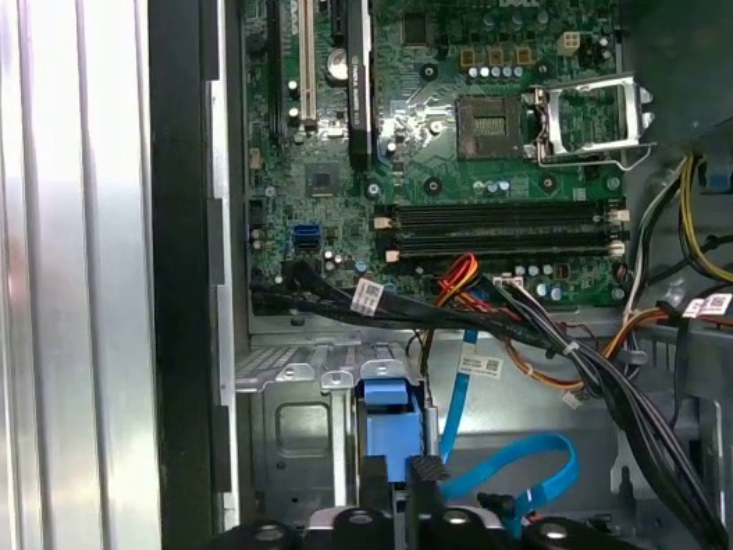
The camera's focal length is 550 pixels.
green motherboard (x, y): (477, 138)
the blue carrier observed depth: 8.5 inches
